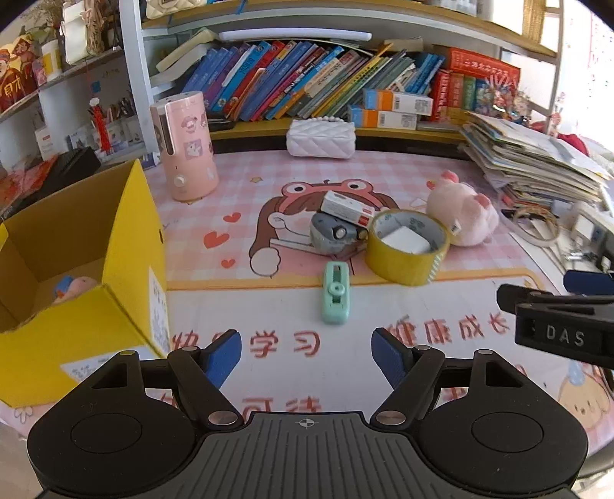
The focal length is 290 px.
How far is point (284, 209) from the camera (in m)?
0.385
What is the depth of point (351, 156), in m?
0.486
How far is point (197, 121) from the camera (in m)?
0.345
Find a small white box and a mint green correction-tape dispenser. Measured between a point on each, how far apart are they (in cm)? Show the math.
Small white box: at (347, 209), depth ≈ 28.3 cm
Mint green correction-tape dispenser: at (335, 294), depth ≈ 25.5 cm
Gap across the image ≈ 8.3 cm
Depth gap = 28.3 − 25.5 = 2.8 cm
Total distance = √(gap across the image² + depth gap²) = √(8.3² + 2.8²) = 8.8 cm
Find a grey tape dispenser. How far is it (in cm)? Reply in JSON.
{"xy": [330, 232], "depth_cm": 27.7}
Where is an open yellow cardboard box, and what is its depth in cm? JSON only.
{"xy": [127, 246], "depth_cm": 18.7}
